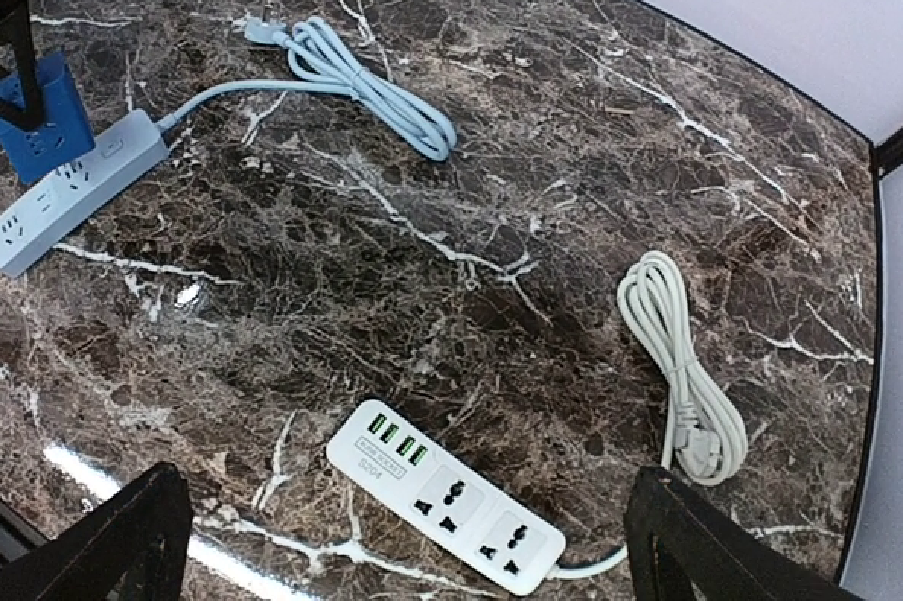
For it to be horizontally centred in the picture, the blue cube socket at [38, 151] would have to travel to the right.
The sideways direction that takes the gripper away from the white power strip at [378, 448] is right.
The way the blue cube socket must go, vertically in the frame, to land at the white power strip is down.
